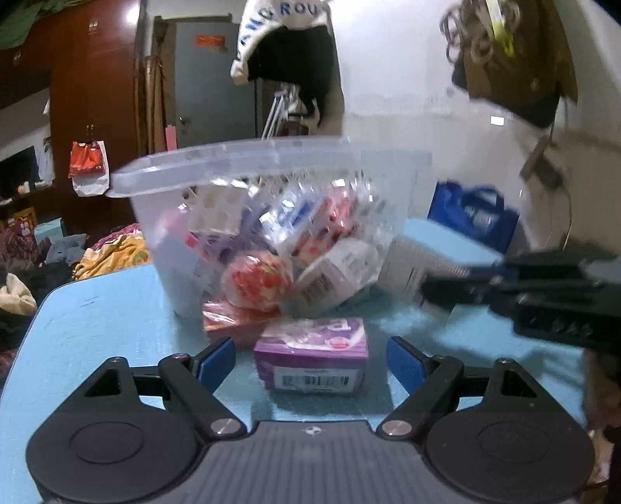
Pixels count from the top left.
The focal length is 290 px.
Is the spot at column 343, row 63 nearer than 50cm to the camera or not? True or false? false
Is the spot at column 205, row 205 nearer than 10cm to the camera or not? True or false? false
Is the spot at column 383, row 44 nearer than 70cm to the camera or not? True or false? false
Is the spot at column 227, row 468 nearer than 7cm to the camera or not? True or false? true
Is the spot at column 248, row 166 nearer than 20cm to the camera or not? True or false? true
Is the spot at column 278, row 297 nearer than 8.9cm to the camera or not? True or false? false
